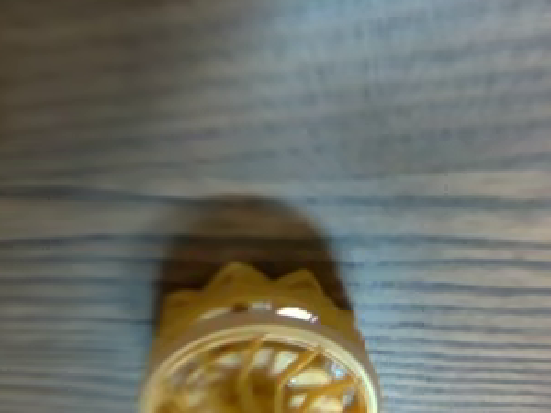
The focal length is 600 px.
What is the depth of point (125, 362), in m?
0.15
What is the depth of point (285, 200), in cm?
12.8
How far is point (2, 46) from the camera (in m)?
0.11
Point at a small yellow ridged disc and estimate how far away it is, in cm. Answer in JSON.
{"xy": [259, 397], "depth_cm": 12.3}
